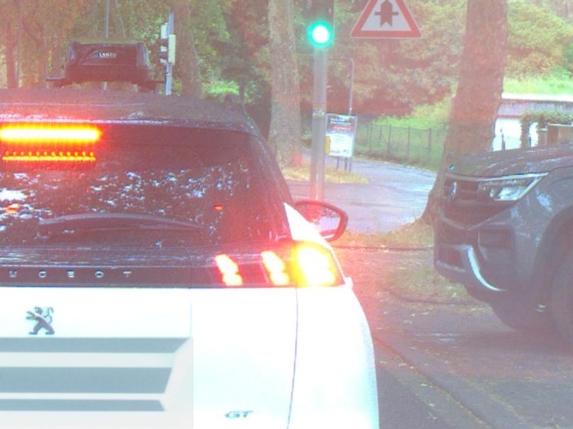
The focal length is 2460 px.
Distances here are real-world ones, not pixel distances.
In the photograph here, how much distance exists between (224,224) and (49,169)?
447 millimetres

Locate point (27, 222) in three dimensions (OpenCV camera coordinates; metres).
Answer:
(-0.63, 0.02, 5.95)

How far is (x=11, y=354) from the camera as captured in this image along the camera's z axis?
594 centimetres

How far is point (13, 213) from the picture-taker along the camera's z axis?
5.97 m

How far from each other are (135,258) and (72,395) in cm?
37

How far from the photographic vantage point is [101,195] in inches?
236

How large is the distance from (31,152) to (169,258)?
0.59 metres

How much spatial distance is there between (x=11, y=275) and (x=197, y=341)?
0.48 metres

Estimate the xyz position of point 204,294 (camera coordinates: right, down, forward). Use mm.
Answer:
(-198, 193, 5956)

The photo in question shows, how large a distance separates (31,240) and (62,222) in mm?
104

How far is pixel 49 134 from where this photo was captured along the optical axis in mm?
5993

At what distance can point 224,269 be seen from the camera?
600 cm

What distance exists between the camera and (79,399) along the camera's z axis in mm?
5978

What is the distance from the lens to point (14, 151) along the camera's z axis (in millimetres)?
6219

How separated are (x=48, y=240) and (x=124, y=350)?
0.32 meters

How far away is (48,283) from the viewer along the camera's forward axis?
235 inches

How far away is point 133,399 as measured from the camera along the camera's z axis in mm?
5985

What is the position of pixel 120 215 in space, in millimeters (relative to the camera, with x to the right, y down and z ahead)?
(-405, 2, 5992)
